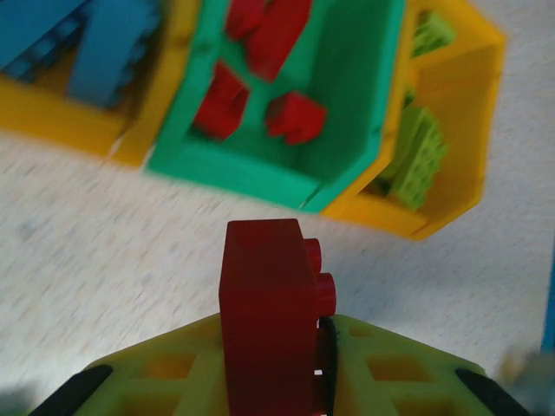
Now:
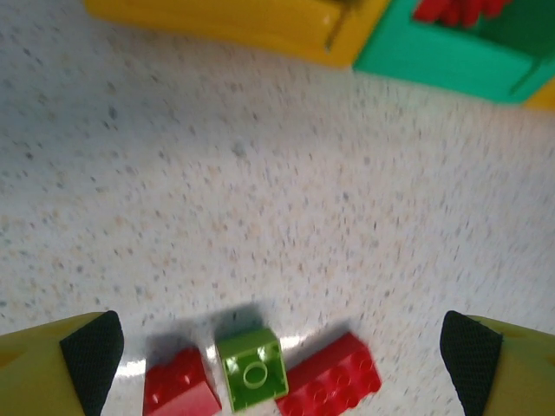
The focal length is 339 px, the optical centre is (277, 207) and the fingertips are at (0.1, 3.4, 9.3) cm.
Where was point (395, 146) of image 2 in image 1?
[206, 235]
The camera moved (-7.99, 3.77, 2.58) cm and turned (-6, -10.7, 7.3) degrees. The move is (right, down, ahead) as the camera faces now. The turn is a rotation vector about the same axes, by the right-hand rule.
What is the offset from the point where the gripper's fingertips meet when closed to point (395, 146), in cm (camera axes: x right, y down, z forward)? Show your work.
Same point in image 1: (206, 235)
Lens distortion: small
With the camera's turn undone = (206, 235) rotated by (6, 10.7, -7.3) degrees = (272, 204)
Shift in x = 272 − 395 = -123 px
Pixels from centre = 272 − 277 = -5 px
Depth = (focal length × move right − pixels from centre × move ahead) / shift = (339 × (-7.99) − (-5) × 2.58) / (-123) = (-2708.61 − (-12.9)) / (-123) = -2695.71 / (-123) = 21.9 cm
Right of the camera = (x − centre x) × depth / focal length = (395 − 277) × 21.9 / 339 = 7.6 cm
Down from the camera = (y − centre y) × depth / focal length = (146 − 207) × 21.9 / 339 = -3.9 cm
Offset = (right, down, depth) − fingertips = (7.6, -3.9, 21.9) − (0.1, 3.4, 9.3) = (7.5, -7.3, 12.6) cm
Between the fingers? no
